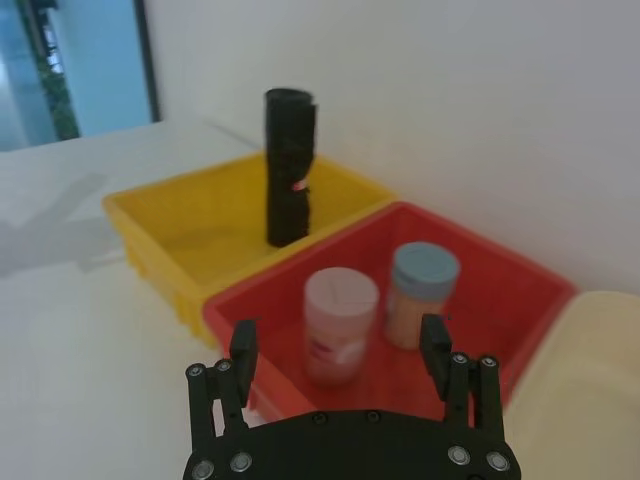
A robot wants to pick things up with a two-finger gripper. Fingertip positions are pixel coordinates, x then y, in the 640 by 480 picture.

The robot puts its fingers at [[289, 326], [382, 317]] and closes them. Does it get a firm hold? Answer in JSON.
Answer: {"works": true}

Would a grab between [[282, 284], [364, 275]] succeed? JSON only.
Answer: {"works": false, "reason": "misses"}

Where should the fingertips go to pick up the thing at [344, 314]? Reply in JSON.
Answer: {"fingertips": [[289, 314], [386, 329]]}

